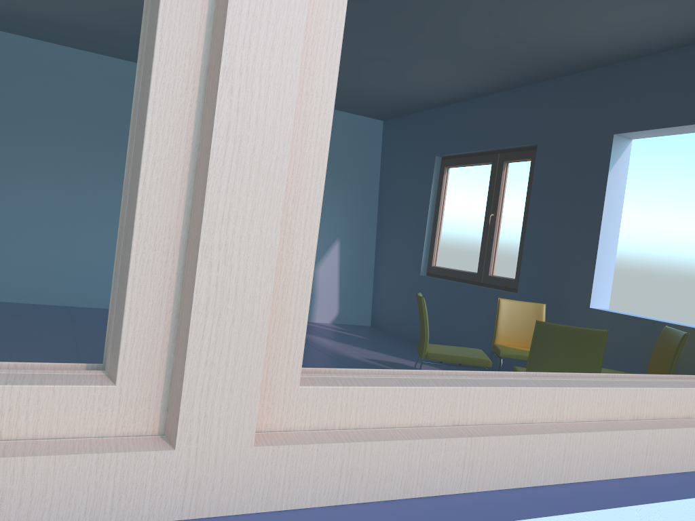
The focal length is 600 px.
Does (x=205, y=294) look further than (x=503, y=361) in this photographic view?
No

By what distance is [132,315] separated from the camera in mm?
511

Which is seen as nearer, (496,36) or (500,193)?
(496,36)

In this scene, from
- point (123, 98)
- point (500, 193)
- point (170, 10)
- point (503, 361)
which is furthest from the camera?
point (123, 98)

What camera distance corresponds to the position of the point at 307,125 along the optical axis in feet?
1.86

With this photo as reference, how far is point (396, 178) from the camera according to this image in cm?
700

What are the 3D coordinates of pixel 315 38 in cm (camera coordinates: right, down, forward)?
(-3, -21, 56)

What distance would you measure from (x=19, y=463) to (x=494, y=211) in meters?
5.32

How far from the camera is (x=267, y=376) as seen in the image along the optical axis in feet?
1.87

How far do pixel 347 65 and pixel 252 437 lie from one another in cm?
509

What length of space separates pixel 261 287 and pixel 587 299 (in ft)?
14.1

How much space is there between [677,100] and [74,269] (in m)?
5.32

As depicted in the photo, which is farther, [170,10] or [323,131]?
[323,131]

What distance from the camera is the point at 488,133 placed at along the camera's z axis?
5.60 metres

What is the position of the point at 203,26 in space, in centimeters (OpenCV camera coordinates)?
(-12, -20, 52)

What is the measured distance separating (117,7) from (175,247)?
15.4 feet

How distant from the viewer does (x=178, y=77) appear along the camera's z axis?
0.51 m

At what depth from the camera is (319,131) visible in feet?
1.88

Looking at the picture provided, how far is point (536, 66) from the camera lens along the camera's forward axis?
4.67 metres

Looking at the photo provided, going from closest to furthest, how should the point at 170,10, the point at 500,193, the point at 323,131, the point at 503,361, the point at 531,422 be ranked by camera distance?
1. the point at 170,10
2. the point at 323,131
3. the point at 531,422
4. the point at 503,361
5. the point at 500,193

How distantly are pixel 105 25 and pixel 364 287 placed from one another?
3856 millimetres

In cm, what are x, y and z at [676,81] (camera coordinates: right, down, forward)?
(215, -117, 394)

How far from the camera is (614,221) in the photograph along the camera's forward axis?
4.42m
